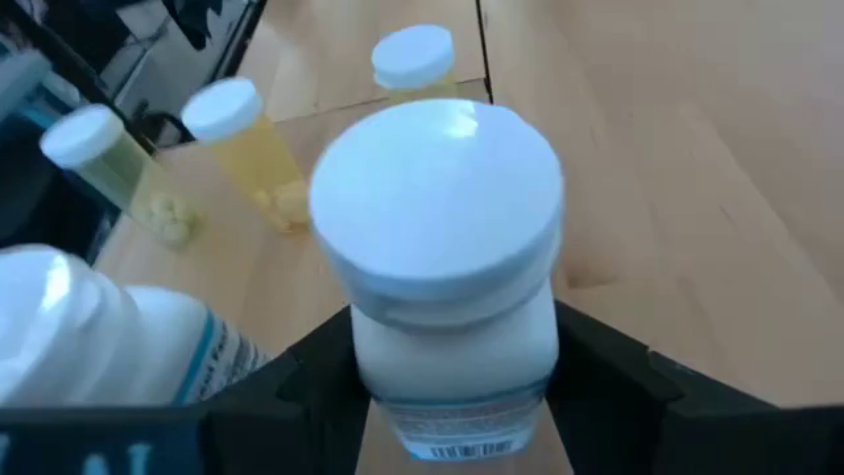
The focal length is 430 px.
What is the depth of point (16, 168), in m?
0.766
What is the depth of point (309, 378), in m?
0.062
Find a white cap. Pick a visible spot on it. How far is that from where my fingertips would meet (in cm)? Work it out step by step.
Where the fingertips would meet: pixel (462, 305), depth ≈ 10.9 cm
White cap: pixel (412, 58), depth ≈ 13.1 cm
Ahead = object depth - fingertip depth = 13.1 - 10.9 = 2.2 cm
Right of the fingertips ≈ -1.3 cm
Down from the fingertips ≈ -7.2 cm
Distance = √(ahead² + right² + down²) = √(2.2² + (-1.3)² + (-7.2)²) = 7.6 cm
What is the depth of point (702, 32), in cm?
26.6
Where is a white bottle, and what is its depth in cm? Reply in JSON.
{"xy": [442, 269], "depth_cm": 5.5}
